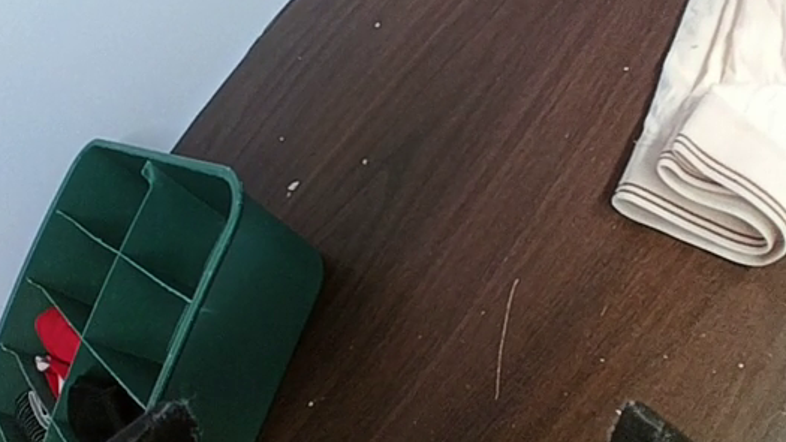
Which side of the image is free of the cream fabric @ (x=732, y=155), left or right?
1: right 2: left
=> 2
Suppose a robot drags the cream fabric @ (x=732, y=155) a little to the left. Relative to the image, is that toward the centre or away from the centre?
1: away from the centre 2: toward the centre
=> 2
